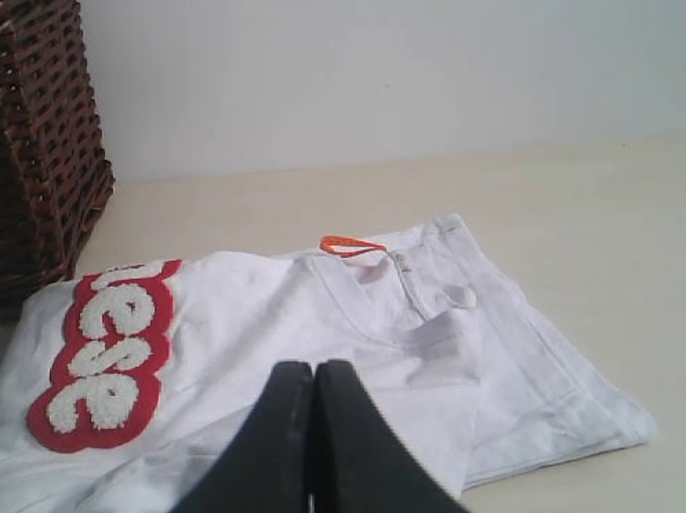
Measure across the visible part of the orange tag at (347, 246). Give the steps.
True size ≈ 5.2 cm
Edge pixels: (319, 246), (384, 246)
Size in pixels = 384 - 319 = 65 px
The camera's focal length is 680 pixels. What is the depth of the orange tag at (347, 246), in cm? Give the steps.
Depth = focal length × true size / size in pixels = 680 × 5.2 / 65 = 54.4 cm
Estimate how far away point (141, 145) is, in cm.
69.1
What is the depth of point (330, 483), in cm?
8.4
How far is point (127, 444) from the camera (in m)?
0.34
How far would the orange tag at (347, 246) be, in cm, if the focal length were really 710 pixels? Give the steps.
Depth = focal length × true size / size in pixels = 710 × 5.2 / 65 = 56.8 cm
